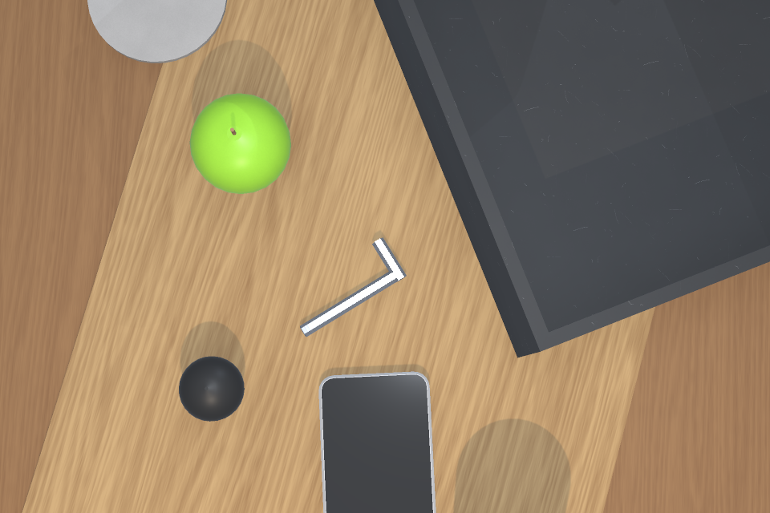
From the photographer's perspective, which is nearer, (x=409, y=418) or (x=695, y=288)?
(x=695, y=288)

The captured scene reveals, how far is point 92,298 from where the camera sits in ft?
2.545

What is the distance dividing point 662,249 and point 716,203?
0.050 m

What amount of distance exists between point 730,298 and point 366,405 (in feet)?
0.850

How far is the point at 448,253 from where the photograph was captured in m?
0.778

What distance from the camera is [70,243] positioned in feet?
2.568

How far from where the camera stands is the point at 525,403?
2.510 feet

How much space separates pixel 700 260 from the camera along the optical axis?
773mm

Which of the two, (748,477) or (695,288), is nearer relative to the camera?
(695,288)

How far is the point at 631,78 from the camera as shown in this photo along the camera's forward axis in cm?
78.8

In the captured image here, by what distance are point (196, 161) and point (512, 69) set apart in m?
0.228

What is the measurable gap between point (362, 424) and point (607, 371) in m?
0.170

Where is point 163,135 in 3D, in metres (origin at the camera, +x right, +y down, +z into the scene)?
(-0.155, -0.084, 0.789)

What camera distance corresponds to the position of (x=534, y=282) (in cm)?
77.2

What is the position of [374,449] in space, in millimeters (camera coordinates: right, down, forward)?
(-7, 128, 754)

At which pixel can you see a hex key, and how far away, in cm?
[361,293], 76.7 cm

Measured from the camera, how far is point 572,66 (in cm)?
79.0
